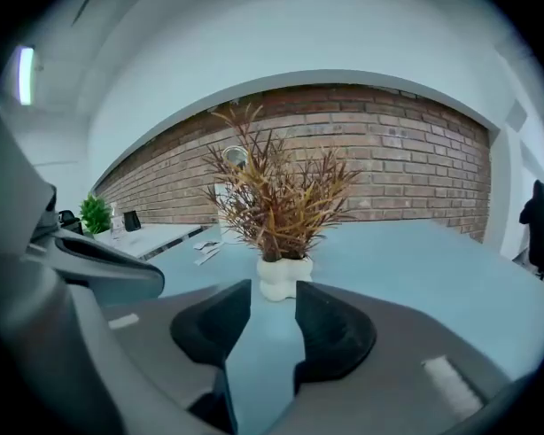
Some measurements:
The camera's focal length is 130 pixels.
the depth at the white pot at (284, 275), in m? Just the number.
0.194
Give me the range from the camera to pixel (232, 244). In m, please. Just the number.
0.454
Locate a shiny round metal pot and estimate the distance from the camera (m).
Not visible.
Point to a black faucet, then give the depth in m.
No black faucet in this image.
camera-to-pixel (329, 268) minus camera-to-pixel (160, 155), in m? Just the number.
-0.478
